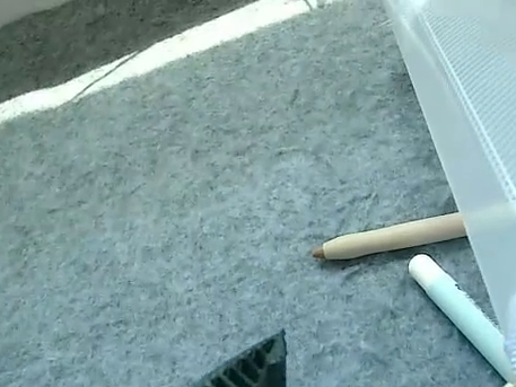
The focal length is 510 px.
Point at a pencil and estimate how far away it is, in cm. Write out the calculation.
Pixel: (439, 228)
Opposite edges: (312, 253), (462, 224)
Size in pixels = sqrt((462 - 312)^2 + (253 - 224)^2) = 153 px
Real size ≈ 6.8 cm
Distance from the camera = focal length * real size / size in pixels = 510 * 6.8 / 153 = 22.7 cm
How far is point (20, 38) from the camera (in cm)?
39.5
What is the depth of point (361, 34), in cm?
30.4
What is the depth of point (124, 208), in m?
0.29
